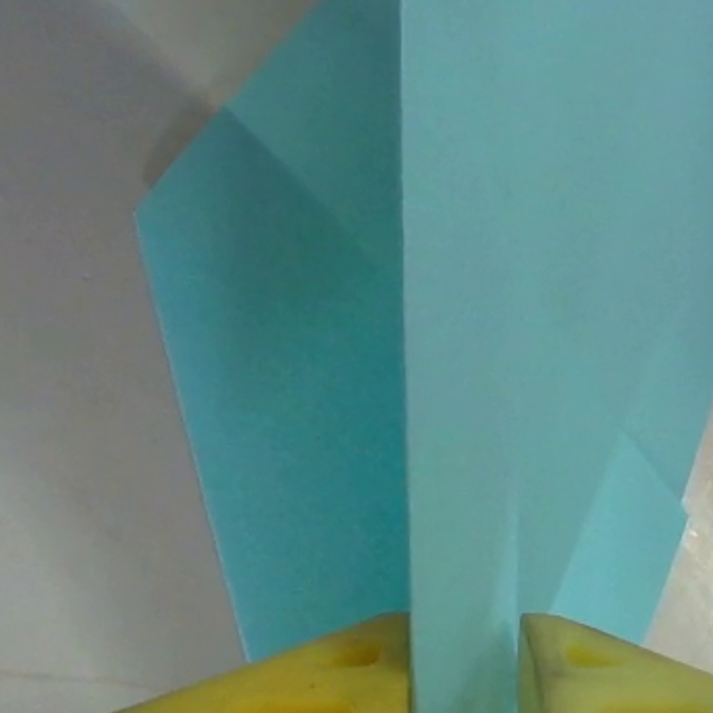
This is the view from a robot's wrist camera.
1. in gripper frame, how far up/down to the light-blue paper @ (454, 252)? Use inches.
up by 1.0 in
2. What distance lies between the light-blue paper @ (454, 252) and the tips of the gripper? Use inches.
approx 2.7 in
